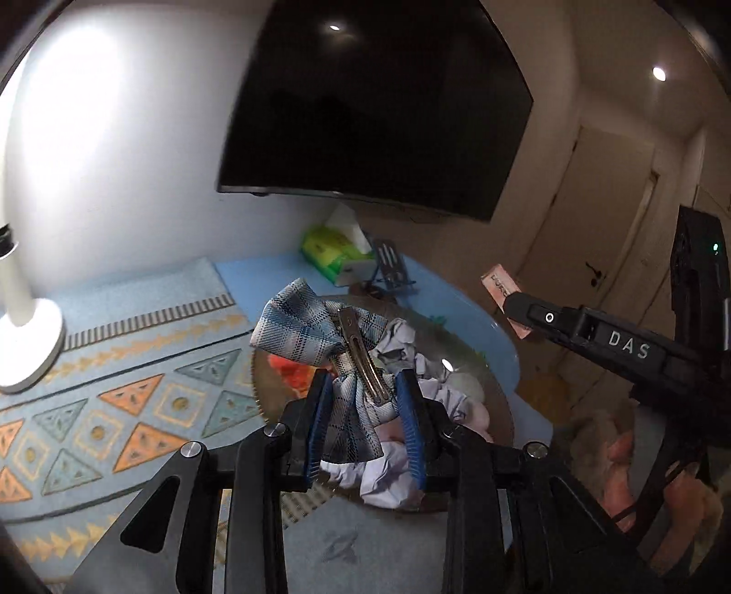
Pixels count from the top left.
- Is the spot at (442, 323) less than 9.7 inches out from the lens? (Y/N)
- N
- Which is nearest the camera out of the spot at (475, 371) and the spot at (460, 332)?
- the spot at (475, 371)
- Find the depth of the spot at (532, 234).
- about 73.3 inches
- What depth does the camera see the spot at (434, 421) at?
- about 3.3 inches
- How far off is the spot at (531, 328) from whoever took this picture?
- about 5.8 inches
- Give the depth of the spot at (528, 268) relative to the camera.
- about 78.9 inches
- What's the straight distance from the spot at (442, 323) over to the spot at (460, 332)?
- about 1.4 inches
